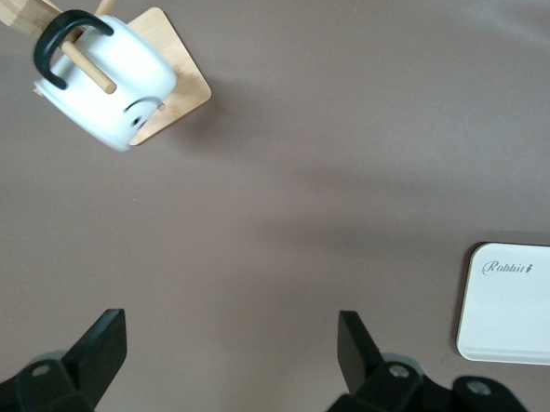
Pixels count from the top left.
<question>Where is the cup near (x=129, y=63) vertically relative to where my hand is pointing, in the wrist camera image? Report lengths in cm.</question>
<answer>up: 15.7 cm</answer>
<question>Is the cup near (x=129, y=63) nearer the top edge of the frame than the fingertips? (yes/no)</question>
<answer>yes</answer>
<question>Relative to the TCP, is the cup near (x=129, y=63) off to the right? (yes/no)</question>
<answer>no</answer>
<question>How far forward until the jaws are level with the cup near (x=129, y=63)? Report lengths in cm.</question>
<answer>14.5 cm</answer>
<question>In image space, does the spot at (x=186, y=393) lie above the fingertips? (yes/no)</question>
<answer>no</answer>
